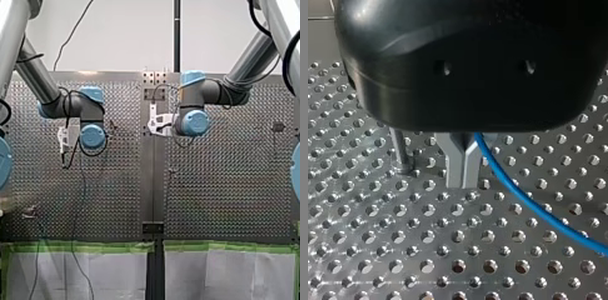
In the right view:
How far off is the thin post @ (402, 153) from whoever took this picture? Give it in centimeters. Roughly 26.9 centimeters from the viewpoint.
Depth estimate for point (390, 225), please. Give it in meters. Its depth is about 0.258 meters.
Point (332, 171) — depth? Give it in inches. Roughly 11.1 inches from the viewpoint.
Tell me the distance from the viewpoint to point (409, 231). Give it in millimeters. About 256 millimeters from the camera.
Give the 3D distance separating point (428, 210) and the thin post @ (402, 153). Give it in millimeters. ~45 millimeters
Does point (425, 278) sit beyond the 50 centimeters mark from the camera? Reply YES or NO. NO
